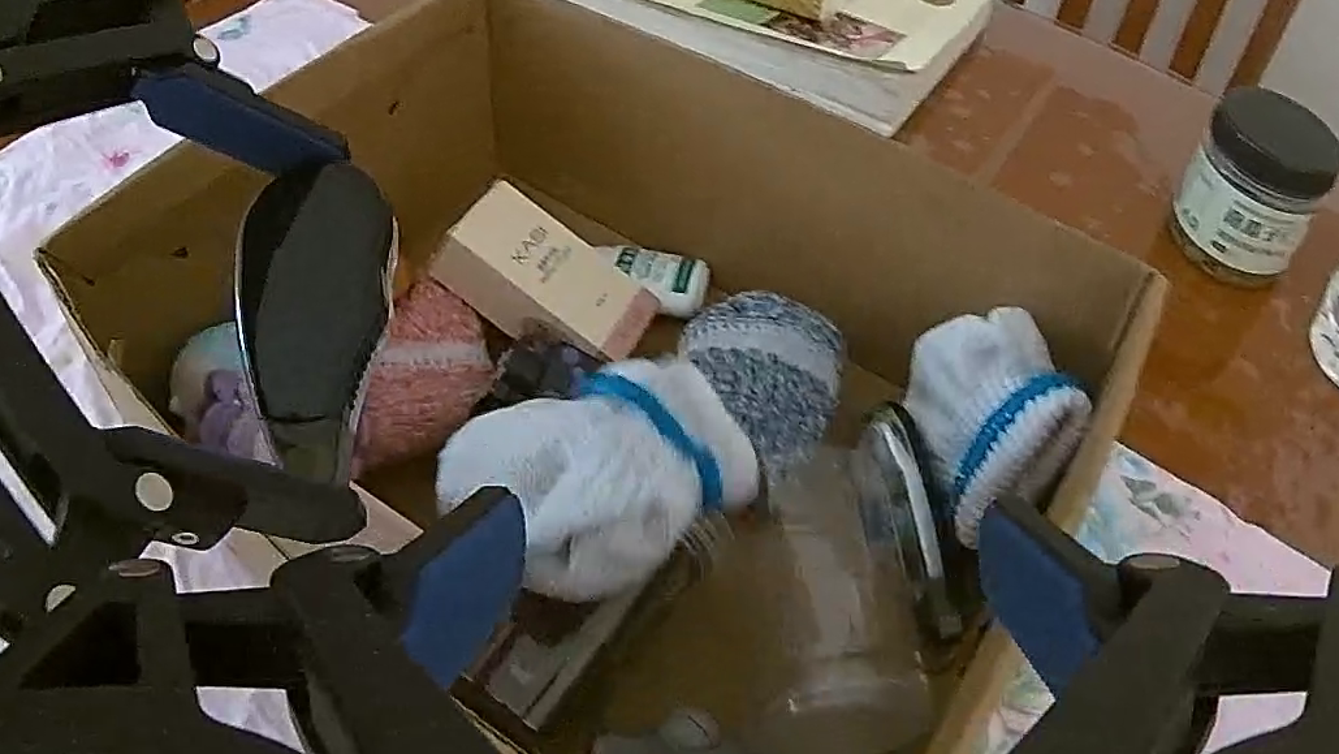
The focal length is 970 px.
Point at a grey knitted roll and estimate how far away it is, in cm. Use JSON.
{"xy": [769, 363], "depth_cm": 32.5}
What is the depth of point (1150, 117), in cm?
54.7
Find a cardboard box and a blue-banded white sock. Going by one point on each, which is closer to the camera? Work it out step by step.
Cardboard box: pixel (789, 162), depth ≈ 33.8 cm
Blue-banded white sock: pixel (607, 468), depth ≈ 25.4 cm
Depths: 25.4 < 33.8
Closer: blue-banded white sock
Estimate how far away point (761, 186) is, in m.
0.352
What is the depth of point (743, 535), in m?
0.298
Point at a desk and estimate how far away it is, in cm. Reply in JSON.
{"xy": [1244, 435], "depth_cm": 37.9}
